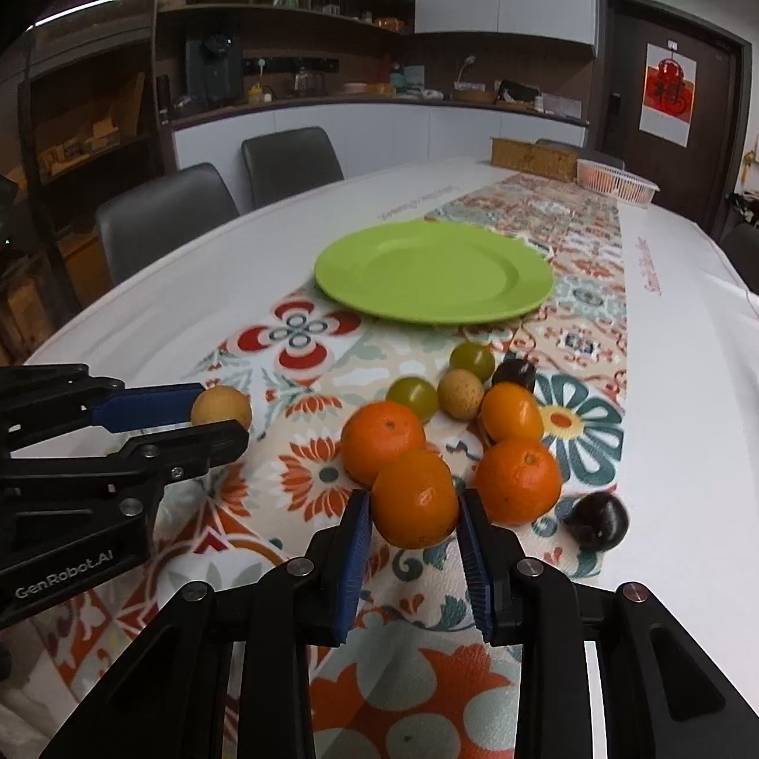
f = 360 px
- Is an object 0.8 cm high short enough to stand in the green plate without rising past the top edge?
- Yes.
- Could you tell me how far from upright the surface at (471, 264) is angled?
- 88 degrees.
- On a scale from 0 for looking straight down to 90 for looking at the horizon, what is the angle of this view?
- 48 degrees.
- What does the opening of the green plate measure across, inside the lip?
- 19.3 cm.
